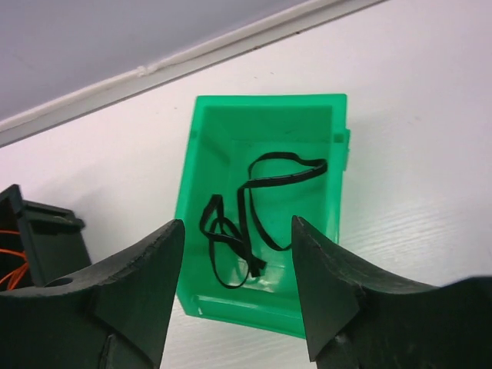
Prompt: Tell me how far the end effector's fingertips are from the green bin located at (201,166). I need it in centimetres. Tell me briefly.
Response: The distance from the fingertips to the green bin located at (201,166) is 11.6 cm.

